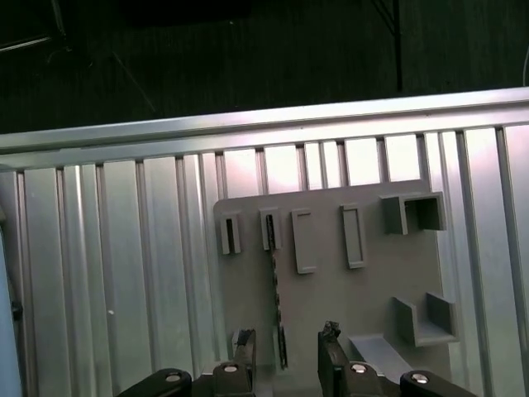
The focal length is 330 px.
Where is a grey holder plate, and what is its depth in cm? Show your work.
Pixel: (344, 269)
Edge pixels: (223, 301), (439, 280)
Size in the image = √((439 - 223)² + (301 - 280)²) = 217 px
Real size ≈ 20.6 cm
Distance = focal length · real size / size in the image = 330 · 20.6 / 217 = 31.3 cm
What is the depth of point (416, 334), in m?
0.27
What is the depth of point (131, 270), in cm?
31.5
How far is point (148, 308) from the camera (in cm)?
31.4
